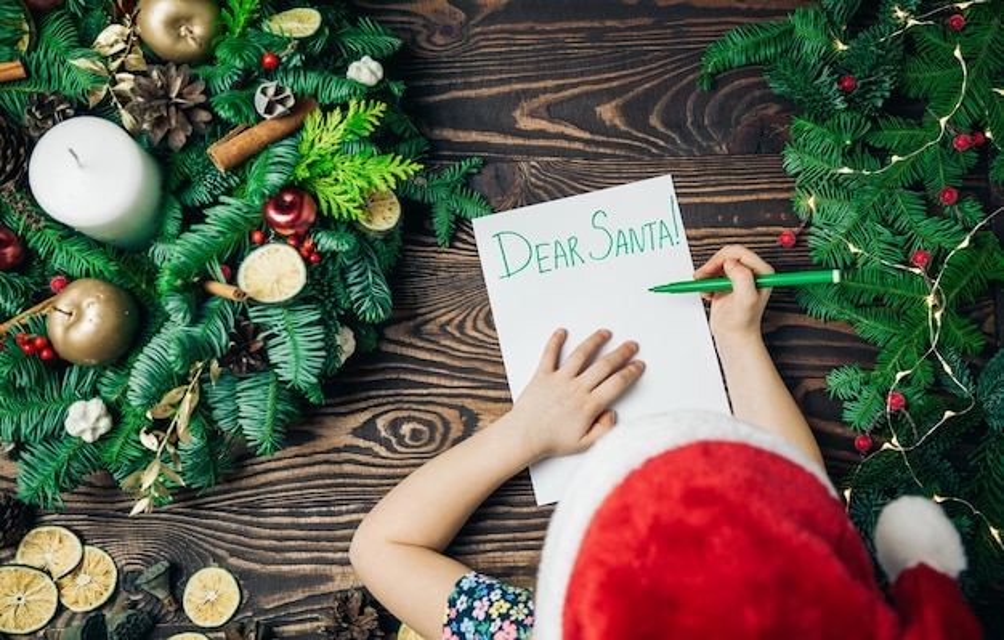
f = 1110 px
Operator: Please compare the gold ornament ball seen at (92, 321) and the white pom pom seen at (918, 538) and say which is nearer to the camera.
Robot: the white pom pom
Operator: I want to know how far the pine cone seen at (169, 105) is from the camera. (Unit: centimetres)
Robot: 93.0 centimetres
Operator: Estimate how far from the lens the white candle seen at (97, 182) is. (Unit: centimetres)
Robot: 90.0 centimetres
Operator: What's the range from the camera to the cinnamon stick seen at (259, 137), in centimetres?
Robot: 94.1 centimetres
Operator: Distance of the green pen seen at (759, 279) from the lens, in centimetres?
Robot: 102.1 centimetres
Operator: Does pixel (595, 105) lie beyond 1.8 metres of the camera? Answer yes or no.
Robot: no
